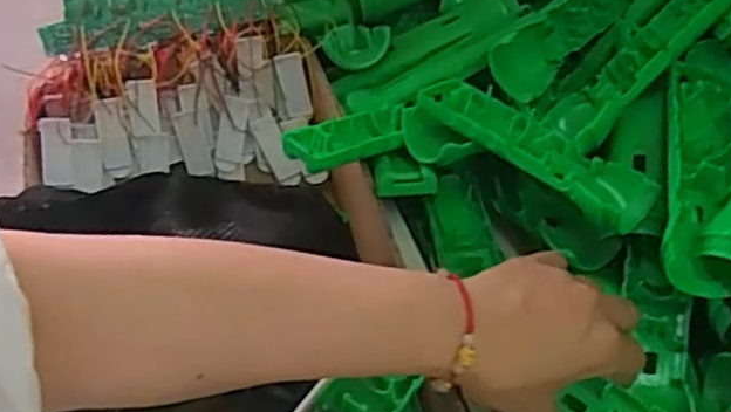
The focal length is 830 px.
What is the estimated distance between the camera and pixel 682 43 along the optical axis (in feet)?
1.68

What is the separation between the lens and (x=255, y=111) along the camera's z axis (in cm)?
63.2

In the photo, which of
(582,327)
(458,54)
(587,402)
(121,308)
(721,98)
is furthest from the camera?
(458,54)

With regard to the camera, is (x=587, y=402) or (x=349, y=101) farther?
(x=349, y=101)

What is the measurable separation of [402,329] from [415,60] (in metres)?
0.31

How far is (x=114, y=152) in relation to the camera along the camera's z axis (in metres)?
0.59

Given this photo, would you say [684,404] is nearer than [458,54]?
Yes

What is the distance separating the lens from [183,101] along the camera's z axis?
60.8 centimetres

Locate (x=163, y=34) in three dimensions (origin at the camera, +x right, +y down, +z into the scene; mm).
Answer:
(-148, -125, 609)

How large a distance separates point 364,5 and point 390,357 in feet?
1.35

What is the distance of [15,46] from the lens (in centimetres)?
152.8

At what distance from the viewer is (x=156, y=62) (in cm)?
59.8

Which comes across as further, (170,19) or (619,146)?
(170,19)

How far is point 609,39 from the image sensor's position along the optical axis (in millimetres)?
588

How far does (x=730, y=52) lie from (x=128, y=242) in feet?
1.33

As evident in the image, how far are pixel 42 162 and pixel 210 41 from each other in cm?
14.6

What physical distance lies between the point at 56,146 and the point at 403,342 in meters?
0.33

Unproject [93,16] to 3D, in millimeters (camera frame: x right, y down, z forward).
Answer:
(-196, -136, 603)

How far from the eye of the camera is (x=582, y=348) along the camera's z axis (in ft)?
1.27

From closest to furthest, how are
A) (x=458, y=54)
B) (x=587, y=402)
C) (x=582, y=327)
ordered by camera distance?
(x=582, y=327)
(x=587, y=402)
(x=458, y=54)

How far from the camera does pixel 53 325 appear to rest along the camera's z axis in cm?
31.7

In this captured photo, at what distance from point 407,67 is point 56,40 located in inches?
9.95

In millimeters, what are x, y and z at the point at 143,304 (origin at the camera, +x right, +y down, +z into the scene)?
(-88, 39, 332)
